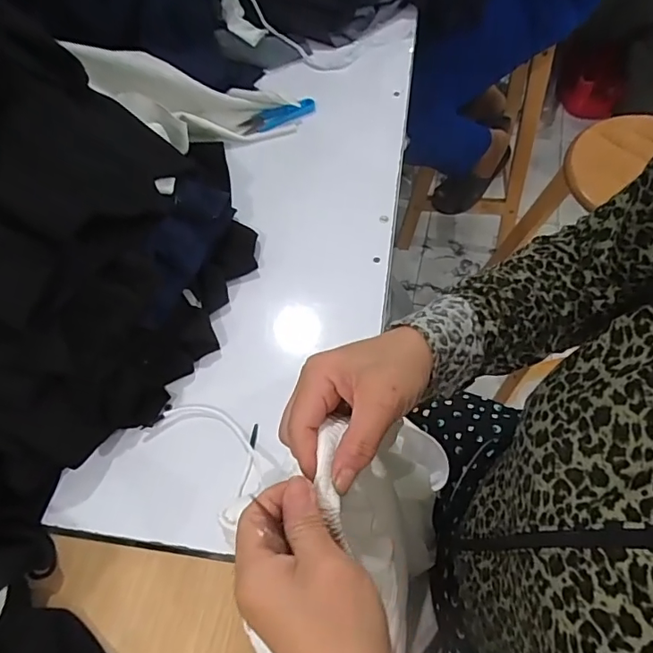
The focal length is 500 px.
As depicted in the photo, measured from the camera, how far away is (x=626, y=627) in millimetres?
219

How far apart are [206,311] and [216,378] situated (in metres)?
0.08

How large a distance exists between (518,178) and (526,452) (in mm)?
1200

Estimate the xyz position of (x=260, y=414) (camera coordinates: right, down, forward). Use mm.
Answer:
(-70, 94, 528)

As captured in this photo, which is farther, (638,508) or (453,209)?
(453,209)

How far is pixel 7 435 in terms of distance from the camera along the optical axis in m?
0.45

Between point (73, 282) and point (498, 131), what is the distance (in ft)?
3.87

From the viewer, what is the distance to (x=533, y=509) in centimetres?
28.3

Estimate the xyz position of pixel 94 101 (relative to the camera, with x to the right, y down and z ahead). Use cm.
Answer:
(-23.4, -22.6, 51.5)

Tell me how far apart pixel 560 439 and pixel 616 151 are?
2.586ft

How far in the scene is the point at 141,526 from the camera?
1.544 ft

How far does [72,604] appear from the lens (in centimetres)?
44.8

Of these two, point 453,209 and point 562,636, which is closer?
point 562,636

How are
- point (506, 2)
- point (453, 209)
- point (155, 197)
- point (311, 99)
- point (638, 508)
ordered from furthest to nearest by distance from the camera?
1. point (453, 209)
2. point (506, 2)
3. point (311, 99)
4. point (155, 197)
5. point (638, 508)

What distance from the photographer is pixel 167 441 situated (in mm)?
512

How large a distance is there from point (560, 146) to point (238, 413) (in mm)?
1707

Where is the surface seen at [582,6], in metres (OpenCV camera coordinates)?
(0.518, -0.646, 1.044)

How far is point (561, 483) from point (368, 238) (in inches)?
21.89

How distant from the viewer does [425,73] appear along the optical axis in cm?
102.6

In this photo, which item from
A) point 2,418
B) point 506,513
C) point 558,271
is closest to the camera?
point 506,513

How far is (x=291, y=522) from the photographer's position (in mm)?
262

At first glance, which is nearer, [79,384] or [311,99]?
[79,384]

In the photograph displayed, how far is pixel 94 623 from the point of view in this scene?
440mm
